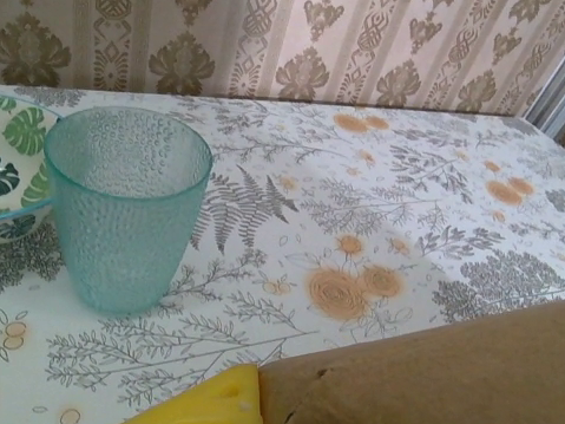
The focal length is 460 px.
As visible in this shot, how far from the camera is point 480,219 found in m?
0.45

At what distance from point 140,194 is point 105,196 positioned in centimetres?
8.9

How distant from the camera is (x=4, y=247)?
0.27m

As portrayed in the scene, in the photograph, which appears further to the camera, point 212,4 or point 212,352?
point 212,4

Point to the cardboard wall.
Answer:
[470, 413]

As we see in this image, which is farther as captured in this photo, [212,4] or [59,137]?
[212,4]

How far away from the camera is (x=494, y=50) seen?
0.62 meters

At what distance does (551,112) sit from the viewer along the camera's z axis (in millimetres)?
706

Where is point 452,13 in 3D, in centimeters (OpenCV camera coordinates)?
(20.1, -23.4, 55.7)

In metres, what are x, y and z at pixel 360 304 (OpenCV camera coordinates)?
(0.053, 0.063, 0.317)

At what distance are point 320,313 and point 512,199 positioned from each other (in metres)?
0.31

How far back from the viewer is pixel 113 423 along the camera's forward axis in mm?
211

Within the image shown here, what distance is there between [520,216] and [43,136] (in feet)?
1.45

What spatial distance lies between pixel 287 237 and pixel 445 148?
0.964 ft

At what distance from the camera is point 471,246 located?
1.343ft

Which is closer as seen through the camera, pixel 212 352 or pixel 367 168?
pixel 212 352

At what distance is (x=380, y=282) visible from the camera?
0.34 meters

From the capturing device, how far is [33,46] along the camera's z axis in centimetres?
40.6
